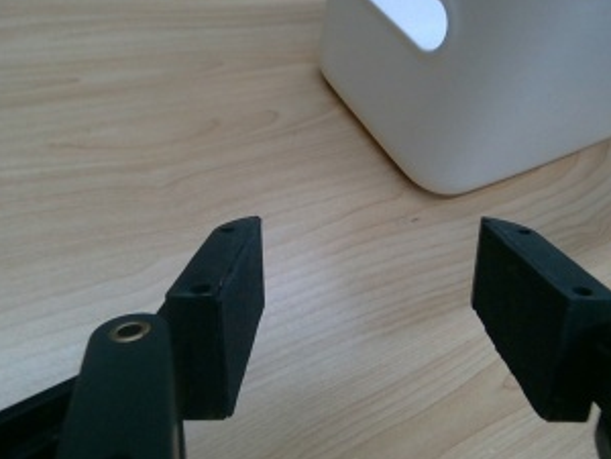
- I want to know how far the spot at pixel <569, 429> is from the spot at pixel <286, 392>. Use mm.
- 143 millimetres
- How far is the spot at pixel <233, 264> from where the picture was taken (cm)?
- 8.1 centimetres
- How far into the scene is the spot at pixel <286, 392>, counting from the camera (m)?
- 0.202 metres
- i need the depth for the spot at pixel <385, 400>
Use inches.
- 8.1 inches
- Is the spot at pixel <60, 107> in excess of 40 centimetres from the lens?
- nope
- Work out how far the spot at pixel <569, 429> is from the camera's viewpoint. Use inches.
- 8.4 inches
